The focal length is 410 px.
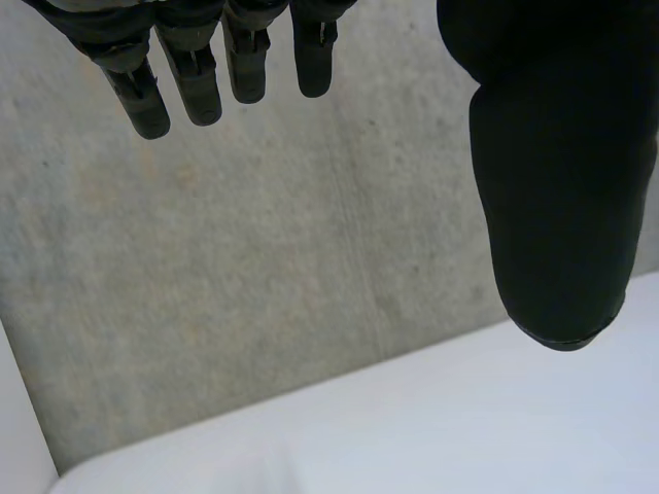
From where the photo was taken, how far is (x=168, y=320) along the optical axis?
26.09 inches

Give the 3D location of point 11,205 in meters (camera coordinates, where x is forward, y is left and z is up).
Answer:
(0.599, 0.477, 0.068)

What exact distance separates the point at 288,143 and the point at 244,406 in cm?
45.8

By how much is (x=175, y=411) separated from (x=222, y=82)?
0.549 m

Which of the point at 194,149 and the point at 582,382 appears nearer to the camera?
the point at 582,382

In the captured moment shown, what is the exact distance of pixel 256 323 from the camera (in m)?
0.695

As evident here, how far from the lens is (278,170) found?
67.9 cm

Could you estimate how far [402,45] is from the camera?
704 mm

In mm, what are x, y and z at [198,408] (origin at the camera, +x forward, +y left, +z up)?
(685, 225, -269)

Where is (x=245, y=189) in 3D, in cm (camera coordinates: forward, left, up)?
(67.0, 14.1, 10.1)

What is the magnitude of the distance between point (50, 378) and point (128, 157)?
14.50 inches

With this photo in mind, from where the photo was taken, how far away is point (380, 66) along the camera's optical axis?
69.9cm

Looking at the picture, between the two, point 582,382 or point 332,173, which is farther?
point 332,173

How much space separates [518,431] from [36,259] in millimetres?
715

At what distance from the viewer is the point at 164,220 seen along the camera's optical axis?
647 millimetres

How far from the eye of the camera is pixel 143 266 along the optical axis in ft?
2.123

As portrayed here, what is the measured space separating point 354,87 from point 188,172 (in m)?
0.313

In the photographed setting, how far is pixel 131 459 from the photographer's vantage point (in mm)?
622

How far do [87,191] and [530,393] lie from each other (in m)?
0.710

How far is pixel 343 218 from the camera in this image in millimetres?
710
